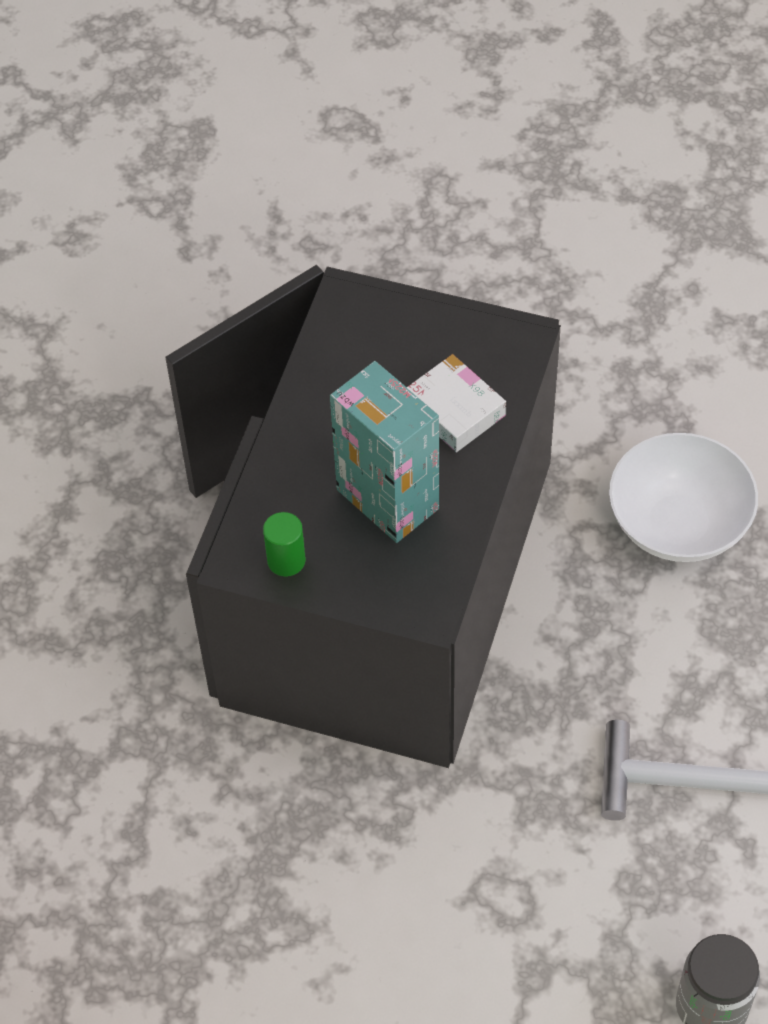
Find the true width of the bowl seen at (683, 496). Give it in centimetres. Round it. Don't use digits. seventeen centimetres
When you look at this photo, can you tell me which of the two, the bowl seen at (683, 496) or the box seen at (386, 451), is positioned farther away from the camera that took it? the bowl
What's the z-distance of the jar seen at (718, 982) from the camera, in centimetres? Round it. Don't use digits. two hundred fifteen centimetres
How far is the hammer seen at (662, 774) from me, looking through this camera, in centimetres? Round it. Don't use digits. two hundred thirty-seven centimetres
